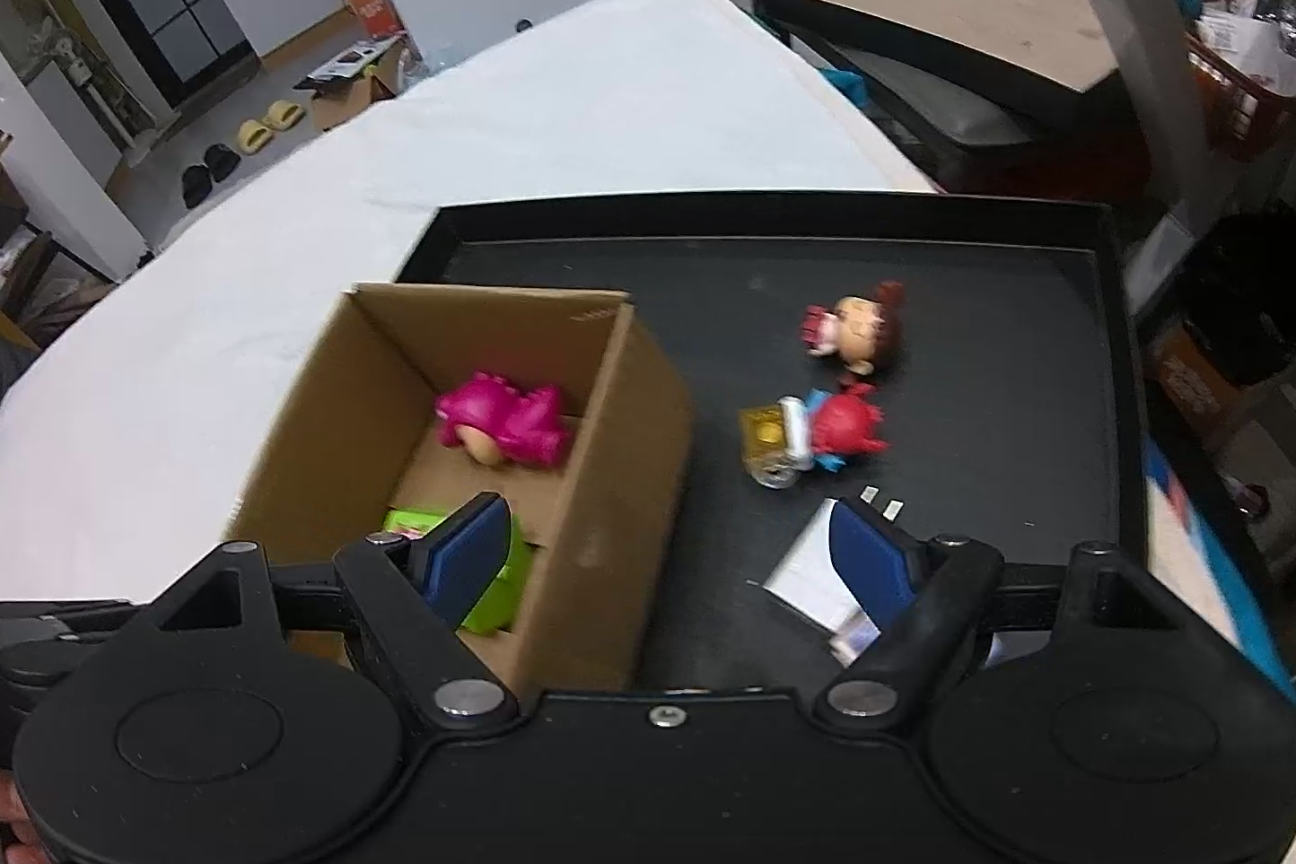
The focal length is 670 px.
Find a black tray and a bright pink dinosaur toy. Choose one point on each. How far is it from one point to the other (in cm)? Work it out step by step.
Black tray: pixel (1009, 397), depth: about 27.8 cm
Bright pink dinosaur toy: pixel (491, 418), depth: about 30.2 cm
Offset across the image: about 23.8 cm
Depth offset = 30.2 - 27.8 = 2.4 cm
Distance = sqrt(offset across the image^2 + depth offset^2) = sqrt(23.8^2 + 2.4^2) = 23.9 cm
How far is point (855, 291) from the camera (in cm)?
33.3
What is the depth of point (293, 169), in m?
0.626
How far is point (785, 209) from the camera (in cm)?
34.9
